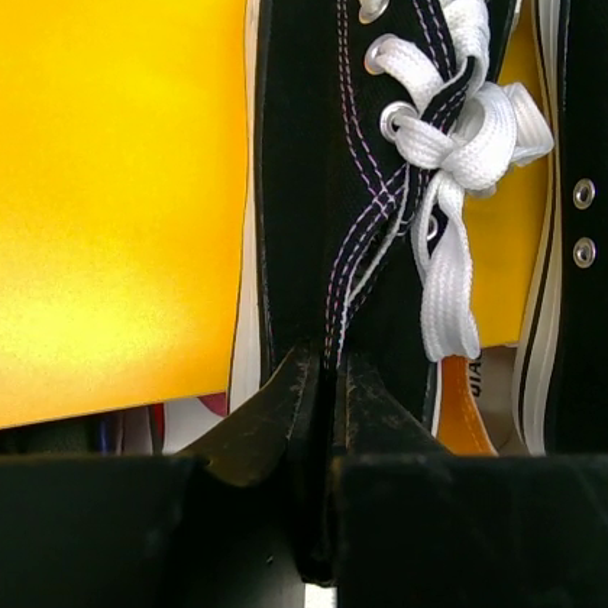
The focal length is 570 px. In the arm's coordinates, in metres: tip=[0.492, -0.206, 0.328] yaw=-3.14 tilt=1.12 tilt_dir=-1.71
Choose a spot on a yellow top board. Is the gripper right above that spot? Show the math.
Yellow top board: at (62, 152)
Going straight down, the gripper lands at: (333, 352)
Error right in the picture ≈ -0.077 m
Error up in the picture ≈ 0.061 m
Picture right, in the arm's axes = (cos(yaw), sin(yaw)) = (cos(-3.14), sin(-3.14)) = (-1.000, -0.002)
Picture up, in the arm's axes = (-sin(yaw), cos(yaw)) = (0.002, -1.000)
Move = error right × picture right + error up × picture up = -0.077 × (-1.000, -0.002) + 0.061 × (0.002, -1.000) = (0.077, -0.061) m
Target = tip + move = (0.492, -0.206) + (0.077, -0.061) = (0.569, -0.267) m
Length of the move = √(0.077² + (-0.061)²) = 0.098 m
Lined up (within 0.02 m)? 0.098 ≥ 0.02, so no
